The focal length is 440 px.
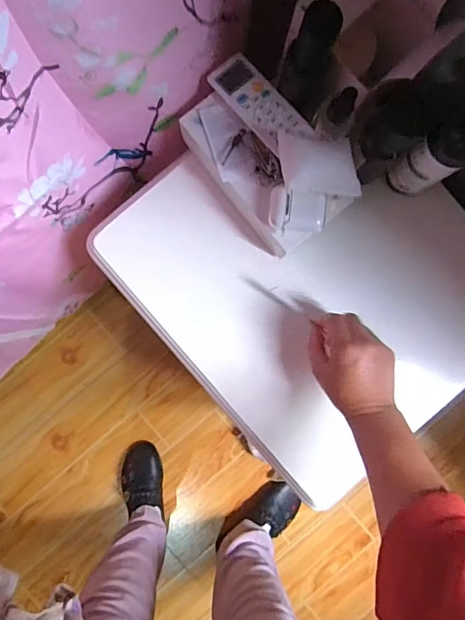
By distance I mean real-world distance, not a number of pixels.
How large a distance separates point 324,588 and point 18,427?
30.88 inches

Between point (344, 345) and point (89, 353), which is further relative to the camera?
point (89, 353)

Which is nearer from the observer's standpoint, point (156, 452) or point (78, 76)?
point (78, 76)

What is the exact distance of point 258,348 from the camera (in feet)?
1.825

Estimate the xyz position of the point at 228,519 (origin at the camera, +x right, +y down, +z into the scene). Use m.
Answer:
(-0.009, 0.488, 1.024)

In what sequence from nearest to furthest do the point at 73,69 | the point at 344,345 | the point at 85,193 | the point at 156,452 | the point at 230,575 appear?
the point at 73,69
the point at 344,345
the point at 85,193
the point at 230,575
the point at 156,452

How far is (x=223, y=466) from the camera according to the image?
102.8cm

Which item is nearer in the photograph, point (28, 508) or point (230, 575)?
point (230, 575)

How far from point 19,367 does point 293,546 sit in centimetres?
74.2

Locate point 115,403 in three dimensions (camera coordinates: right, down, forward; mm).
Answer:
(-269, 216, 1014)

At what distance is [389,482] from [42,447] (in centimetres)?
86.2

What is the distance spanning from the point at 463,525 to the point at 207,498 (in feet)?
2.592

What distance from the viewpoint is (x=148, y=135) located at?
1.689ft

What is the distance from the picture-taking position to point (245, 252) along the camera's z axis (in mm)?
543

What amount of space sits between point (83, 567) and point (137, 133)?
38.16 inches

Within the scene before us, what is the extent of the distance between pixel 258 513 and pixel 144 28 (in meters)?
0.932

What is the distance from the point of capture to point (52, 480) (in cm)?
100.7

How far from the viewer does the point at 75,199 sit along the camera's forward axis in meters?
0.515

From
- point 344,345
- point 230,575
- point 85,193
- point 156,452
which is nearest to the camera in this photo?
point 344,345

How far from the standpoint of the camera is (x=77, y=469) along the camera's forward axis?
1.013m

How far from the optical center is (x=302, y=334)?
1.707 ft

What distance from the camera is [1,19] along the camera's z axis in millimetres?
267

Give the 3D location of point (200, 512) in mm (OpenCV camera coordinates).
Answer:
(-75, 472, 1025)
